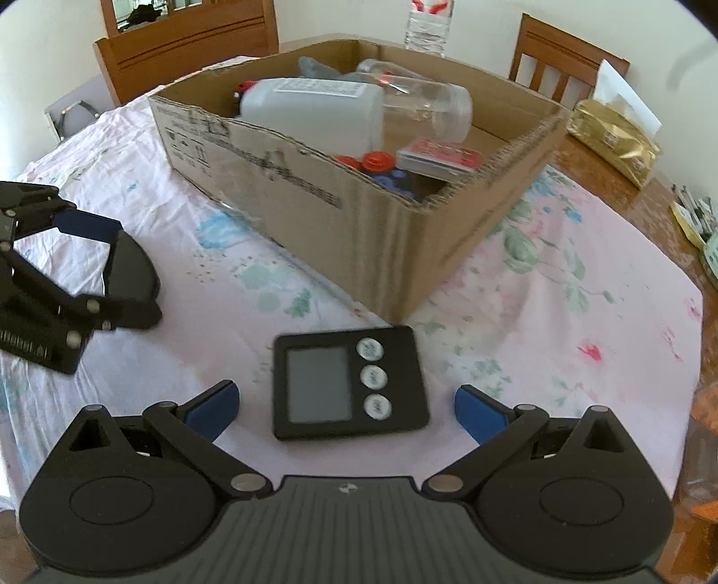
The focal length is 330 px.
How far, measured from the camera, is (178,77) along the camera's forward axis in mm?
480

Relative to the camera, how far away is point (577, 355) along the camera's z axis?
0.526 ft

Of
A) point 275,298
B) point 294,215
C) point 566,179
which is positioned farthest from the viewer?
point 566,179

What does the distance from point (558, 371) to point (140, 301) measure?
229mm

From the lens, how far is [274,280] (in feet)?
0.602

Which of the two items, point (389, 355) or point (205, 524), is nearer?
point (205, 524)

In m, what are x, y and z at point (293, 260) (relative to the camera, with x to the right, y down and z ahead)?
(-0.032, -0.028, 0.191)

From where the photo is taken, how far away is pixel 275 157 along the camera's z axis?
0.134 m

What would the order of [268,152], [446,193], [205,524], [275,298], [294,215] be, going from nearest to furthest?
[205,524] < [446,193] < [268,152] < [294,215] < [275,298]

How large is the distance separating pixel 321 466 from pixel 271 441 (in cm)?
2.5

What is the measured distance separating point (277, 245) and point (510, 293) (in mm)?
143

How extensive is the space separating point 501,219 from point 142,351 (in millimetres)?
249

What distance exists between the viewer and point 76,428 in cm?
6.2

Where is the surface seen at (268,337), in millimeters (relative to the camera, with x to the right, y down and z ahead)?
(-41, 14, 165)

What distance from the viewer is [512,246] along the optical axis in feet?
0.670

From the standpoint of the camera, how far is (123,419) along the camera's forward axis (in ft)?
0.251

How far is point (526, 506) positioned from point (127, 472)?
7.6 cm

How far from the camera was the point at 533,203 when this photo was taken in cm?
23.3

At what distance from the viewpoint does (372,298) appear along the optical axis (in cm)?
15.6

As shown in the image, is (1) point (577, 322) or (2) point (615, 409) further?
(1) point (577, 322)

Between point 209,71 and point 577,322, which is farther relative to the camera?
point 209,71

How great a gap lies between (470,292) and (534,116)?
199 millimetres

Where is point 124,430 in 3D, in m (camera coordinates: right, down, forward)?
(-0.062, 0.034, 0.073)
